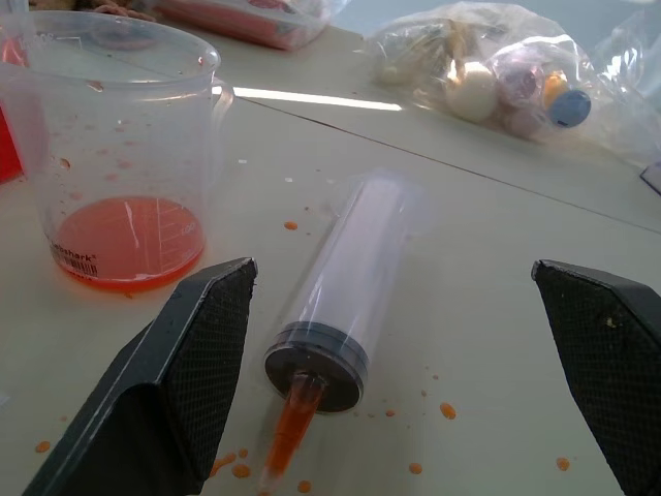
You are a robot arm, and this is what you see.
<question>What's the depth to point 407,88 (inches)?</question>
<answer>About 18.4 inches</answer>
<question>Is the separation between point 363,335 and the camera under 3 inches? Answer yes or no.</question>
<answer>No</answer>
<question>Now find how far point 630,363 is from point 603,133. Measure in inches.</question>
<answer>About 20.4 inches</answer>
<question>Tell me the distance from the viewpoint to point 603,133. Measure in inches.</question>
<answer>About 18.7 inches</answer>
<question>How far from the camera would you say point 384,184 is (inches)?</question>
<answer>About 9.1 inches</answer>
